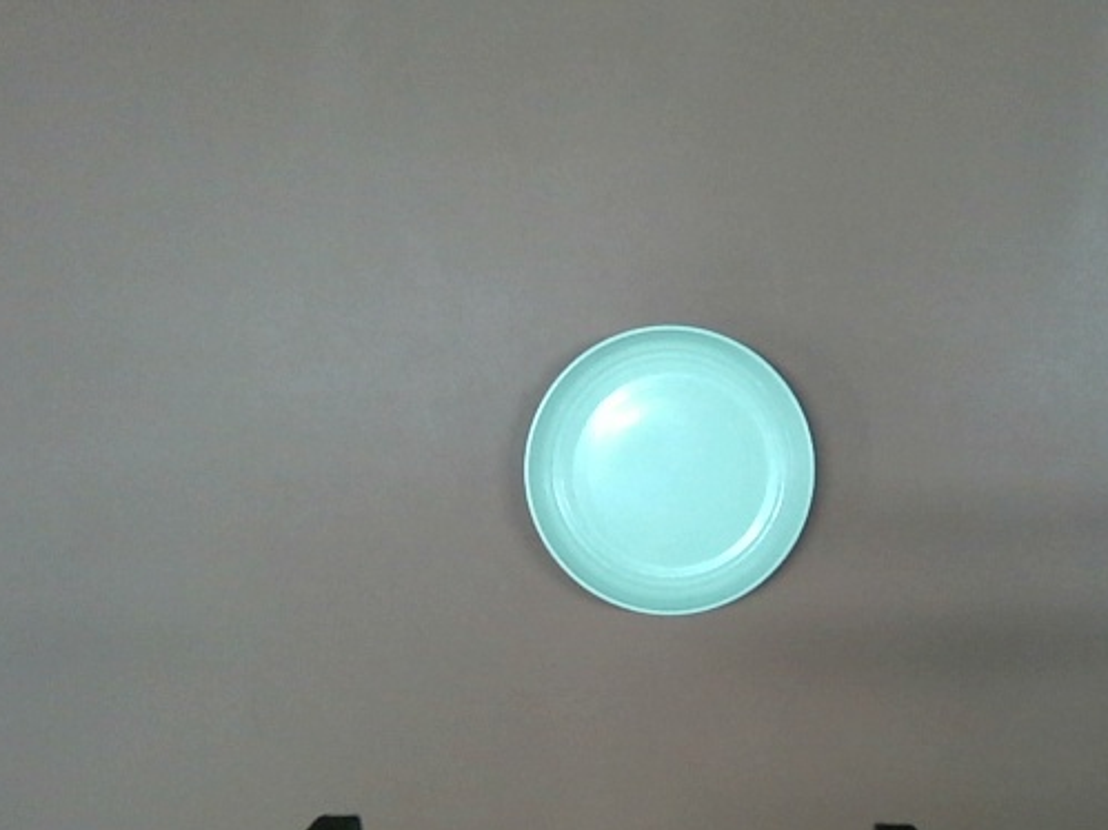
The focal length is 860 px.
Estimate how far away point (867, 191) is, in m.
0.589
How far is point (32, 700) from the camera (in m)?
0.653
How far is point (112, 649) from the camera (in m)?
0.647
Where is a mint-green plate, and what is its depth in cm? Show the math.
Pixel: (669, 464)
Opposite edges: (525, 470), (813, 470)
Apparent size = 813 - 525 = 288 px
Real size ≈ 20.0 cm
Depth = focal length × real size / apparent size = 860 × 20.0 / 288 = 59.7 cm
